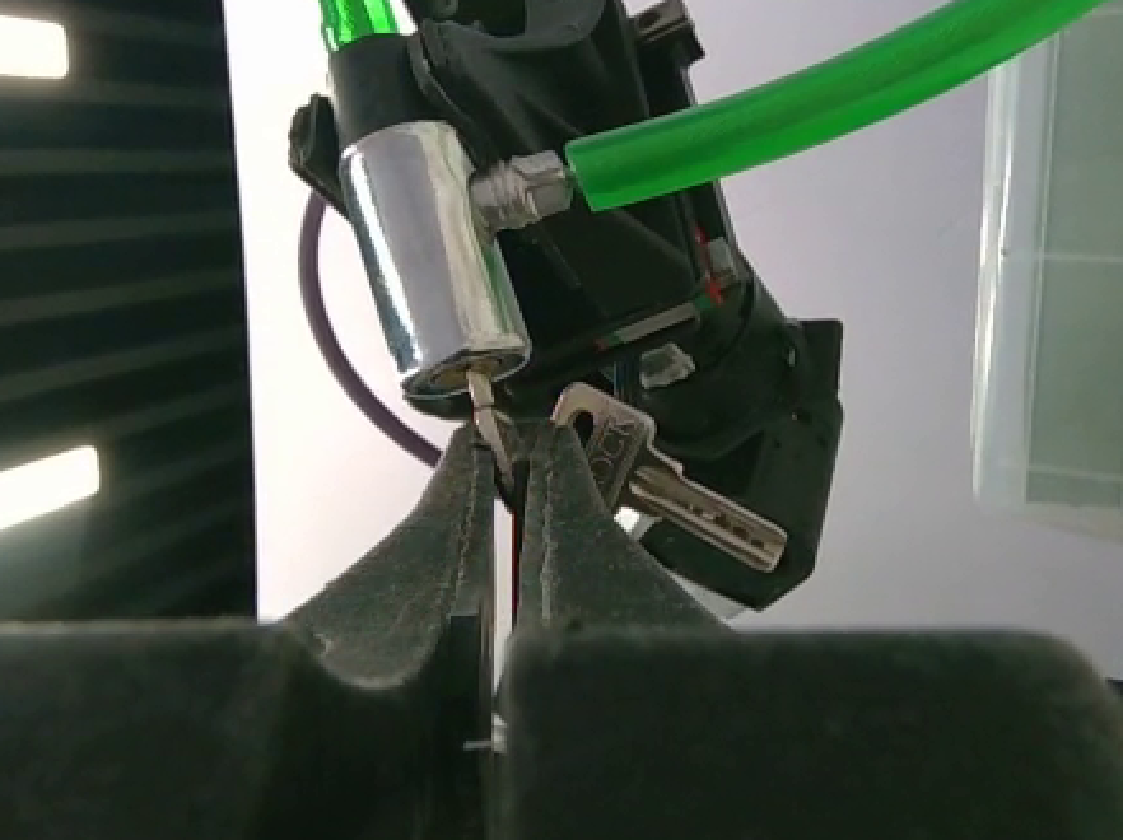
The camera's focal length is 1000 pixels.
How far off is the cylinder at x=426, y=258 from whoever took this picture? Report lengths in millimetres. 146 millimetres.
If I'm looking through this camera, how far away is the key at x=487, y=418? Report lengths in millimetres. 142 millimetres.
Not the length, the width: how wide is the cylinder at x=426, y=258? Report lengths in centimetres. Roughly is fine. 2 centimetres.
